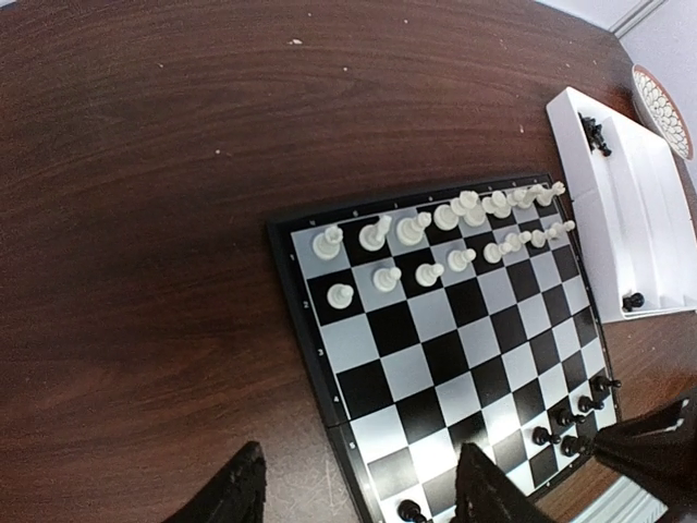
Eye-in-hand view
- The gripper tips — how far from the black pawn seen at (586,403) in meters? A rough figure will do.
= 0.28
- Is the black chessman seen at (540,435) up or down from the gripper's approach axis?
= down
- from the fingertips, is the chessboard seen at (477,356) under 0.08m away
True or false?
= false
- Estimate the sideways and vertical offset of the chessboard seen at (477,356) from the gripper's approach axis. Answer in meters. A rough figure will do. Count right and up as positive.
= (0.09, -0.08)
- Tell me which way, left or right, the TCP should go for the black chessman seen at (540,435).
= right
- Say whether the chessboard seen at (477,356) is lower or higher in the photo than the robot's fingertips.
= higher
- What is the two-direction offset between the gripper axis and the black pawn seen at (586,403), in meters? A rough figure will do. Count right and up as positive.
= (0.20, -0.14)
